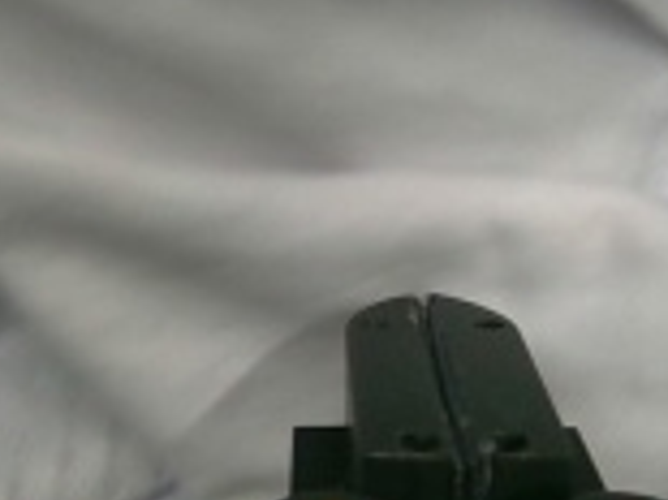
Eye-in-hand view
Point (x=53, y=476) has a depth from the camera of 9.6 centimeters.
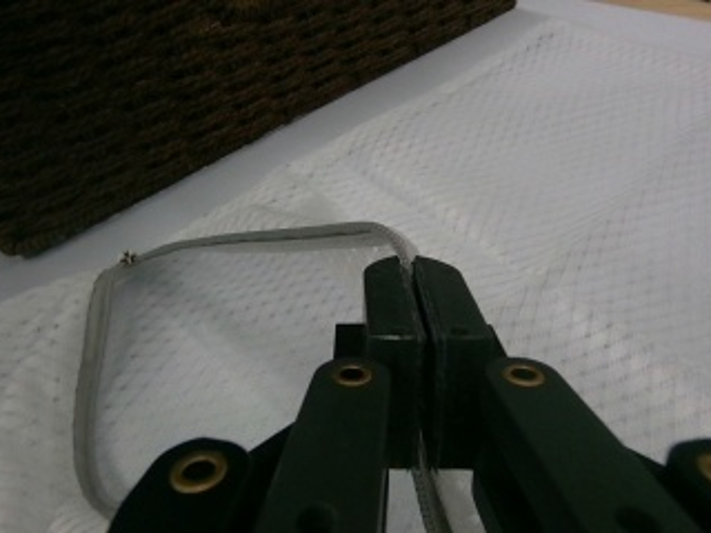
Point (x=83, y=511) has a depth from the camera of 13.8 centimeters.
